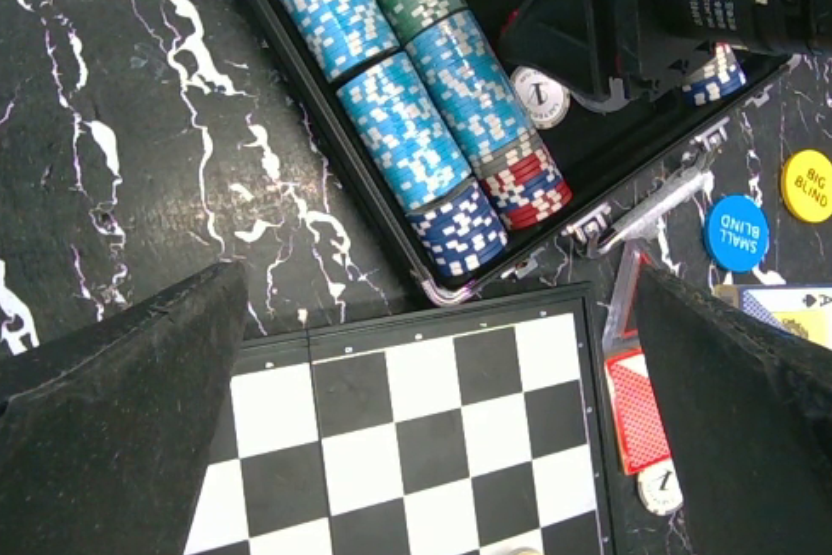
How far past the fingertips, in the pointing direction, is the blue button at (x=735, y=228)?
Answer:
182mm.
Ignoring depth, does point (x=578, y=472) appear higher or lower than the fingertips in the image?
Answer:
Lower.
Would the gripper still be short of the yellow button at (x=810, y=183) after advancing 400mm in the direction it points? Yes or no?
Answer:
No.
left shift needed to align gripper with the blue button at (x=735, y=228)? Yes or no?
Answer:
No.
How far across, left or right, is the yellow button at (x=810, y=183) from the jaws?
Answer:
Right by 253mm.
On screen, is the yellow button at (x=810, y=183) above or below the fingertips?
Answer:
Above.
